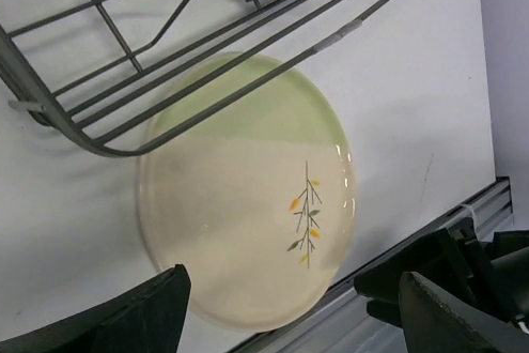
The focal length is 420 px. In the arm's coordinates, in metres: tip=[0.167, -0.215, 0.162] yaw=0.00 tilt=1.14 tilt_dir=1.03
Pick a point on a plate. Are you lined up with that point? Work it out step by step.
Plate: pixel (245, 199)
Spot straight below the gripper: (111, 256)
Offset right in the picture ≈ 0.097 m
Offset up in the picture ≈ 0.041 m
Picture right, in the arm's axes = (cos(yaw), sin(yaw)) = (cos(0.00), sin(0.00)) = (1.000, 0.000)
Picture up, in the arm's axes = (-sin(yaw), cos(yaw)) = (0.000, 1.000)
Move = offset right * picture right + offset up * picture up = 0.097 * (1.000, 0.000) + 0.041 * (0.000, 1.000) = (0.097, 0.041) m
Goal = tip + move = (0.167, -0.215) + (0.097, 0.041) = (0.264, -0.174) m
Distance to move = sqrt(0.097^2 + 0.041^2) = 0.105 m
Lined up (within 0.02 m)? 0.105 >= 0.02, so no
